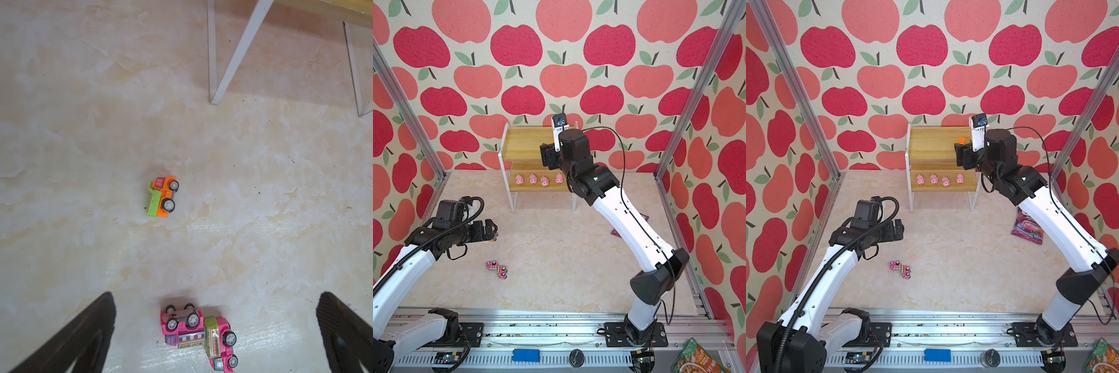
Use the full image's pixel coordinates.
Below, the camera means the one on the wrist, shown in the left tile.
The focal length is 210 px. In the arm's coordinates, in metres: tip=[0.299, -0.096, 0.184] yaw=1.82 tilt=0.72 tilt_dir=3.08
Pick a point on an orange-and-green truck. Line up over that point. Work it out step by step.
Orange-and-green truck: pixel (162, 196)
Where the gripper would land: (179, 257)
Error right in the image ≈ -0.024 m
Error up in the image ≈ 0.066 m
Image right, in the arm's axes = (cos(yaw), sin(yaw)) = (cos(1.82), sin(1.82)) = (-0.247, 0.969)
Image up, in the arm's axes = (-sin(yaw), cos(yaw)) = (-0.969, -0.247)
Move = error right * image right + error up * image up = -0.024 * (-0.247, 0.969) + 0.066 * (-0.969, -0.247) = (-0.058, -0.040) m
New position = tip + move = (0.299, -0.096) + (-0.058, -0.040) = (0.241, -0.136) m
Distance to move = sqrt((-0.058)^2 + (-0.040)^2) = 0.070 m
Lined up before moving (within 0.02 m)? 0.070 >= 0.02, so no
